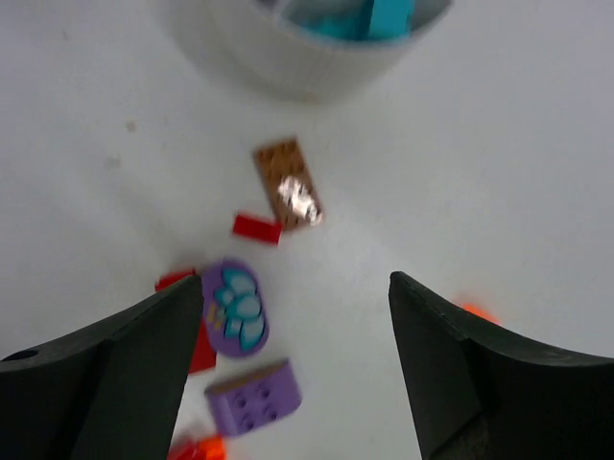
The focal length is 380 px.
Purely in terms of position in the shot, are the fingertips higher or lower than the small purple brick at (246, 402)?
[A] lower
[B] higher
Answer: [B] higher
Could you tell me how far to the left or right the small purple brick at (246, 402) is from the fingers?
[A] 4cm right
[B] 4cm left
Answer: [B] 4cm left
